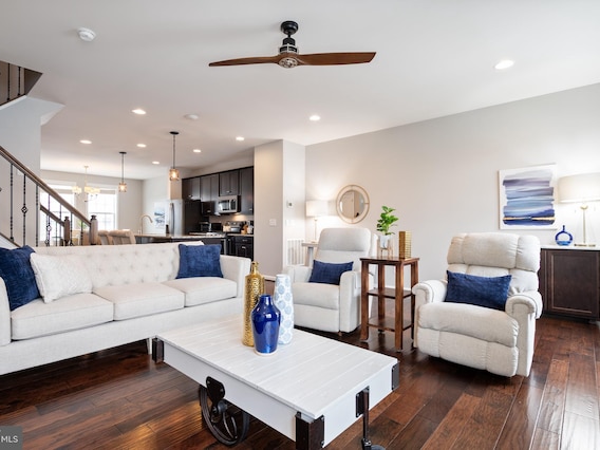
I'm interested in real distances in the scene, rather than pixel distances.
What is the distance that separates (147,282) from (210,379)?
6.43ft

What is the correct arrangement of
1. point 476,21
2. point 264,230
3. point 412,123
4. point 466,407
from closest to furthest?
point 466,407, point 476,21, point 412,123, point 264,230

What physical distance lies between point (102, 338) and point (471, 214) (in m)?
4.54

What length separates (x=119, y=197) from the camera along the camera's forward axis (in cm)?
1052

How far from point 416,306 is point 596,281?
2302 millimetres

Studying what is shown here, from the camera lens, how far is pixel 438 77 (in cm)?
358

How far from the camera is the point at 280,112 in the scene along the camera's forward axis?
15.0ft

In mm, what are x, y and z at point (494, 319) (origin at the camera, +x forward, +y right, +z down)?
(2344, 1348, 657)

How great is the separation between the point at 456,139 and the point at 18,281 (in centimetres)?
512

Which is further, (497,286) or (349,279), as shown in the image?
(349,279)

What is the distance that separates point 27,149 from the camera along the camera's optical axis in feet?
14.4

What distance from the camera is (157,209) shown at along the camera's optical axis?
9.41 m

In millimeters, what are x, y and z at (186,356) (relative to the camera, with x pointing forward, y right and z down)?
(1697, -594, 686)

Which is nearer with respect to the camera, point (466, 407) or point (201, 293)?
point (466, 407)

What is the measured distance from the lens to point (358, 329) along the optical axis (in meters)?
3.39

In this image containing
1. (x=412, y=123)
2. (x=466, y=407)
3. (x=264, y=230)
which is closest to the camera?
(x=466, y=407)

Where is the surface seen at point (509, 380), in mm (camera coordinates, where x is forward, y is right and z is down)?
(2346, 1449, 1081)

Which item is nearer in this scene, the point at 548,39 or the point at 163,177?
the point at 548,39

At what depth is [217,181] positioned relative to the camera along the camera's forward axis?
8.10 m

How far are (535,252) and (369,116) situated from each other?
285 cm

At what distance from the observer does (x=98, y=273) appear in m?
2.90

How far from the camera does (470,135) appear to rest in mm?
4644

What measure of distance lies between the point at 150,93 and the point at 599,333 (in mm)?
5454
